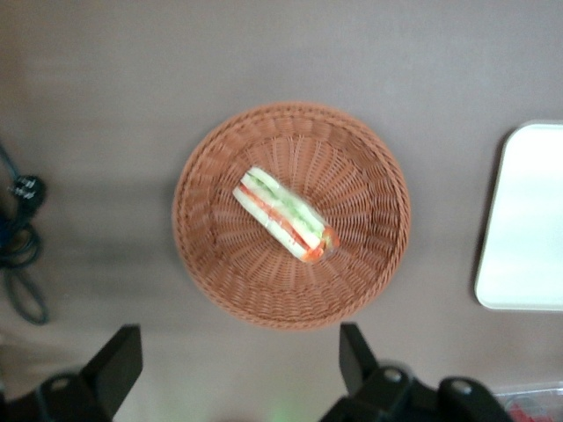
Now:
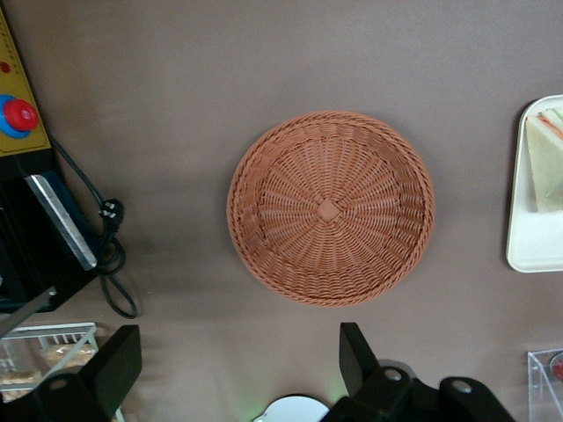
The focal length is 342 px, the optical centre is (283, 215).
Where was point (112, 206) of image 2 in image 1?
[29, 183]
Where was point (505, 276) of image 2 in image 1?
[471, 312]
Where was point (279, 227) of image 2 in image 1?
[233, 232]
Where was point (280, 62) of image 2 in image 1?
[256, 42]
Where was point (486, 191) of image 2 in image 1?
[463, 217]
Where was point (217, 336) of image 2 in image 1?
[145, 354]
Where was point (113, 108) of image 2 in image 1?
[45, 64]
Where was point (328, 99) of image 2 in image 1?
[306, 93]
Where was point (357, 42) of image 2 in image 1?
[345, 34]
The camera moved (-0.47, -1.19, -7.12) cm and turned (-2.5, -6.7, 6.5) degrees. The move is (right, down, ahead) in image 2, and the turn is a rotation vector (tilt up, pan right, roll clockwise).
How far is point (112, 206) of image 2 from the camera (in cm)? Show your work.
Match in image 1: (29, 183)
Lens distortion: small
With the camera's turn undone = (29, 183) rotated by (2.5, 6.7, -6.5) degrees = (83, 196)
Disparity in x = 83 − 112 = -29 px
Pixels from centre = 83 − 283 = -200 px
Depth = (focal length × move right − pixels from centre × move ahead) / disparity = (342 × (-0.47) − (-200) × (-7.12)) / (-29) = (-160.74 − 1424) / (-29) = -1584.74 / (-29) = 54.6 cm
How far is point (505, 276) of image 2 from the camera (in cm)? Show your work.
Match in image 1: (471, 312)
Lens distortion: small
With the camera's turn undone = (471, 312) rotated by (2.5, 6.7, -6.5) degrees = (534, 277)
Disparity in x = 534 − 505 = 29 px
Pixels from centre = 534 − 283 = 251 px
Depth = (focal length × move right − pixels from centre × move ahead) / disparity = (342 × (-0.47) − 251 × (-7.12)) / 29 = (-160.74 − (-1787.12)) / 29 = 1626.38 / 29 = 56.1 cm
